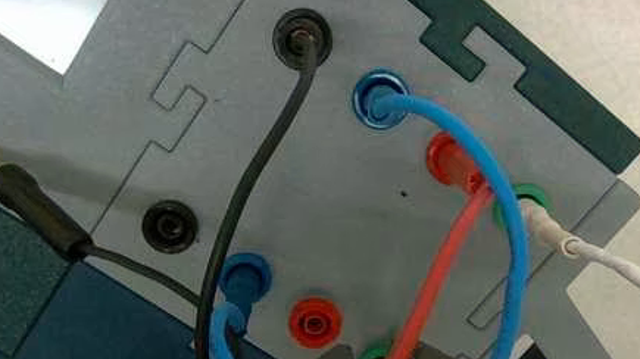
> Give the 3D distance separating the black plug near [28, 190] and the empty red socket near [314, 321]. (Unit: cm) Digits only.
7.7
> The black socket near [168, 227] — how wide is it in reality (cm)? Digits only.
1.4
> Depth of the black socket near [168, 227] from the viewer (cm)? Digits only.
15.9
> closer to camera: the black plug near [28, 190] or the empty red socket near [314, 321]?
black plug
